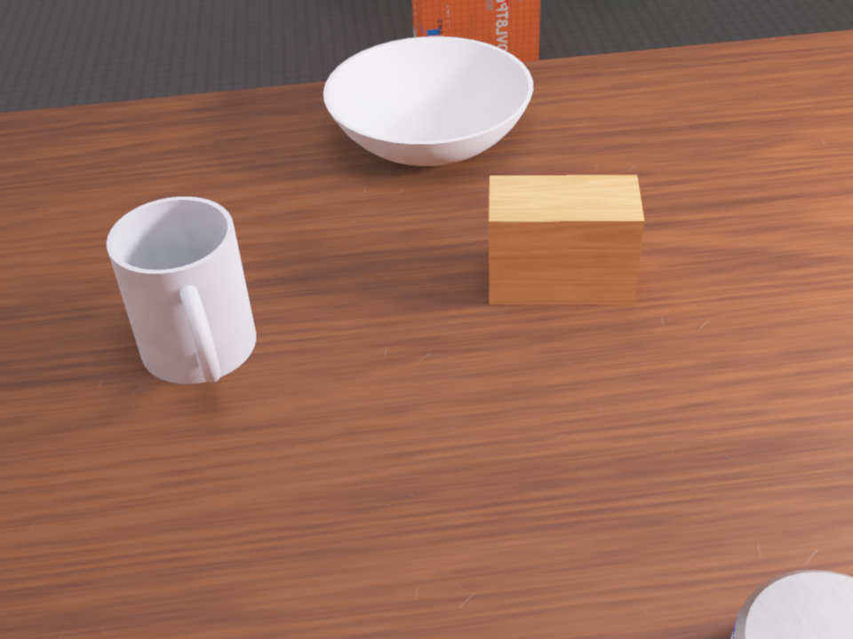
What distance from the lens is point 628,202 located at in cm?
64.9

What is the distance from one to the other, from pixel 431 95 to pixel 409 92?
0.060ft

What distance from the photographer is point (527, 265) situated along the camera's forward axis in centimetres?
66.4

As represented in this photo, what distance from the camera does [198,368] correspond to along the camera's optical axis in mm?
638

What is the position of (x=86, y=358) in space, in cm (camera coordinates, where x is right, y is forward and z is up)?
(-21.3, 66.6, -2.5)

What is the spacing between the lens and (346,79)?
0.838 meters

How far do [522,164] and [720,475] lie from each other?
31.7cm

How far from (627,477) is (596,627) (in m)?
0.096

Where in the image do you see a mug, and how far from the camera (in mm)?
(183, 288), 595 mm

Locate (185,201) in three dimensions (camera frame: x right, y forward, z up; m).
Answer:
(-0.145, 0.639, 0.071)

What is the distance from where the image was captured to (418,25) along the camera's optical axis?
7.855ft

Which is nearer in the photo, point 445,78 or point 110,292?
point 110,292

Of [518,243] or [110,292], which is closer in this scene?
[518,243]

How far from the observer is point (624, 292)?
674 millimetres

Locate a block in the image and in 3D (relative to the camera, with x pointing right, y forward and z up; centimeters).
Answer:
[564, 240], at (8.4, 64.9, 4.9)

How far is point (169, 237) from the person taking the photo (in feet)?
2.149

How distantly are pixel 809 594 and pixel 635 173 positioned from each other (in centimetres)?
38.8

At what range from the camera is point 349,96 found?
837 millimetres

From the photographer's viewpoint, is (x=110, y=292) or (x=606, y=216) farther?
(x=110, y=292)
